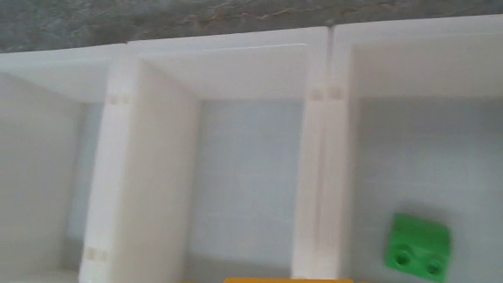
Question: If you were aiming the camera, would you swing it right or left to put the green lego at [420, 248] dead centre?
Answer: right

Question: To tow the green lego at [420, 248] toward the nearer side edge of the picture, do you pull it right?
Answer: yes

